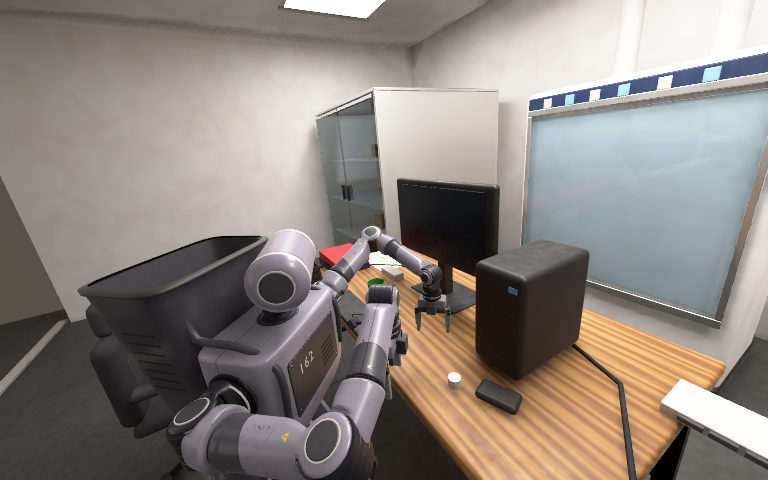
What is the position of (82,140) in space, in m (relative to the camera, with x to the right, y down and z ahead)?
(-3.153, -1.040, 3.035)

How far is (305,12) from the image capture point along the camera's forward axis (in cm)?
311.2

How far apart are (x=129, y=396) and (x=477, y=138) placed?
11.319 feet

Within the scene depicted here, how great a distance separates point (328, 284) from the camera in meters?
0.969

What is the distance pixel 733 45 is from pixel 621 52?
501mm

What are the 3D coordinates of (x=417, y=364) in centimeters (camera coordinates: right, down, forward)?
(12.7, 47.2, 110.1)

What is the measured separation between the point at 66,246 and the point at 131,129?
1450mm

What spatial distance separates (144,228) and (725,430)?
4.644 meters

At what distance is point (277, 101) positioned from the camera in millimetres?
3861

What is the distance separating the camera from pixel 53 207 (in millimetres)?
3036

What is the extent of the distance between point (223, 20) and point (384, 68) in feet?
7.277

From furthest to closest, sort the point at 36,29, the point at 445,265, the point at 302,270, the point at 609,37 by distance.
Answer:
the point at 36,29 > the point at 609,37 > the point at 445,265 > the point at 302,270

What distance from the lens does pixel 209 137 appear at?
357.5 centimetres

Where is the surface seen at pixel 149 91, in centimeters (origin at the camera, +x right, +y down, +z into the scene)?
(-259.4, -164.3, 321.0)

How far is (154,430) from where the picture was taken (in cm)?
133.0

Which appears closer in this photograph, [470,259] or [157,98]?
[470,259]

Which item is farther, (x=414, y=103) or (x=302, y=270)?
(x=414, y=103)

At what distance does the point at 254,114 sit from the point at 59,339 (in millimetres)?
3221

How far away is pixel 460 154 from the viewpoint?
3.177 meters

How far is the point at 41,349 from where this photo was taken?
2827mm

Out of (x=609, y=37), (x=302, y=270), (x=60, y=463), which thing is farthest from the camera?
(x=609, y=37)

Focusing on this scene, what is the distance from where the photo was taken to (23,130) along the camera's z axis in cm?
281.9

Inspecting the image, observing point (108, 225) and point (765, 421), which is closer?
point (765, 421)
